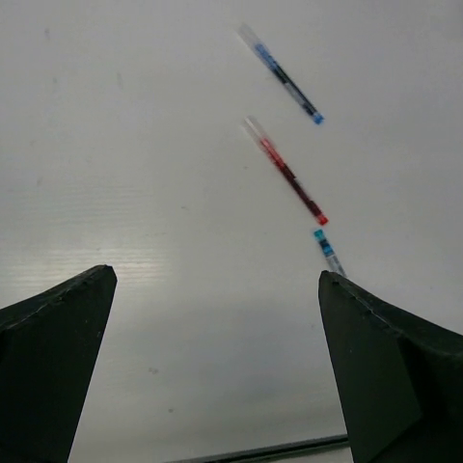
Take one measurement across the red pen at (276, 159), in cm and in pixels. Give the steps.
Real size ~ 14.2 cm
Edges: (246, 118), (324, 224)
Apparent size = sqrt((324 - 246)**2 + (224 - 118)**2) = 132 px
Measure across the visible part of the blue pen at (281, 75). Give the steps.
Real size ~ 14.2 cm
Edges: (241, 27), (320, 123)
Apparent size = sqrt((320 - 241)**2 + (123 - 27)**2) = 124 px
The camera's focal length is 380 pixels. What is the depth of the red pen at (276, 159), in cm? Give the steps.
Distance from the camera = focal length * real size / apparent size = 380 * 14.2 / 132 = 40.9 cm
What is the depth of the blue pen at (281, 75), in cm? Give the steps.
Distance from the camera = focal length * real size / apparent size = 380 * 14.2 / 124 = 43.5 cm
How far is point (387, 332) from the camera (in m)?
0.086
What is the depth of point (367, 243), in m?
0.410
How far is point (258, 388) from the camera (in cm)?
36.6
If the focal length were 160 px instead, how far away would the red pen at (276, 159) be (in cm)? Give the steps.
Distance from the camera = focal length * real size / apparent size = 160 * 14.2 / 132 = 17.2 cm
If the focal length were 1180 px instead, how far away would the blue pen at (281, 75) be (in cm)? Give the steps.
Distance from the camera = focal length * real size / apparent size = 1180 * 14.2 / 124 = 135.1 cm
